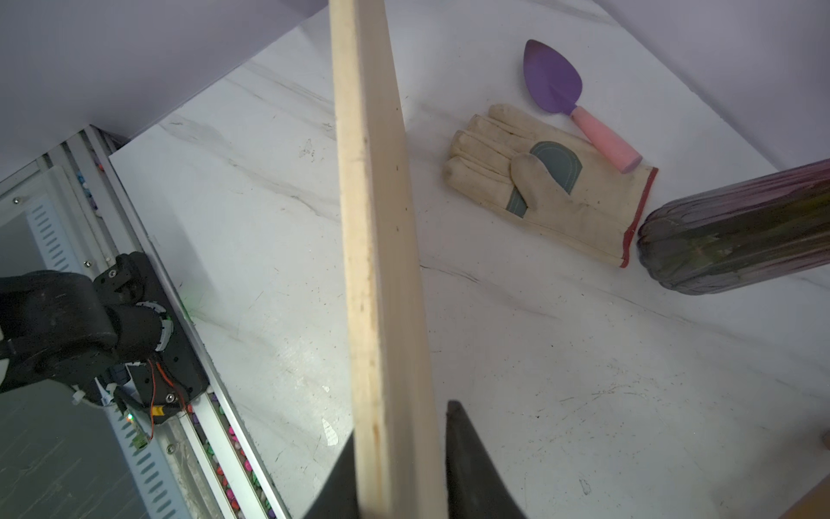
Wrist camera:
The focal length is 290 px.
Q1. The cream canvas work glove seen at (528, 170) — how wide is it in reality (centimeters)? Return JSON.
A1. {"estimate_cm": 13.7}

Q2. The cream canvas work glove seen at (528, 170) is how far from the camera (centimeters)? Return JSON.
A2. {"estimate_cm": 36.5}

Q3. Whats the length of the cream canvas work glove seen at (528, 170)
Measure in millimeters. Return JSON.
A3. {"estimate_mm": 247}

